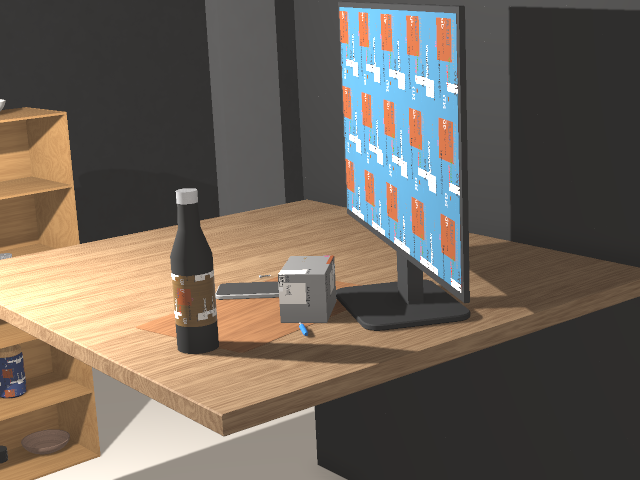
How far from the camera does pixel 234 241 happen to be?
2.25 meters

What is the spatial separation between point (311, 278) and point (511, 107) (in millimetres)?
631

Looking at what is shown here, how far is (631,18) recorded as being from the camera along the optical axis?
72.26 inches

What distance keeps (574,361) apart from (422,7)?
2.822ft

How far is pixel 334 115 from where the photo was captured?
2503mm

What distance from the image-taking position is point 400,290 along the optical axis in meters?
1.76

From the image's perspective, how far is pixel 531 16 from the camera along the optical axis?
2.00 meters

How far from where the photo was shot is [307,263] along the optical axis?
1.73 meters

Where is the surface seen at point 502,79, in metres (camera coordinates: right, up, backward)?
(0.343, 0.302, -2.084)

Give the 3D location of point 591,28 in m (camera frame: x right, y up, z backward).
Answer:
(0.466, 0.363, -1.903)

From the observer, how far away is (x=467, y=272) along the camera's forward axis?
143.2 cm

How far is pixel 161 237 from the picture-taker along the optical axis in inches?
91.25

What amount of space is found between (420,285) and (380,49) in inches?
14.56

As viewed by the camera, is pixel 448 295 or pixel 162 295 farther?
pixel 162 295

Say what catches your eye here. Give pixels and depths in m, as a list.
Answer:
- monitor [407,157]: 1.621 m
- phone [247,290]: 1.855 m

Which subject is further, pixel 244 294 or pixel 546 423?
pixel 546 423

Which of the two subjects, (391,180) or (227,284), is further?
(227,284)

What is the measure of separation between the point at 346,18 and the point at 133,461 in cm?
147.7
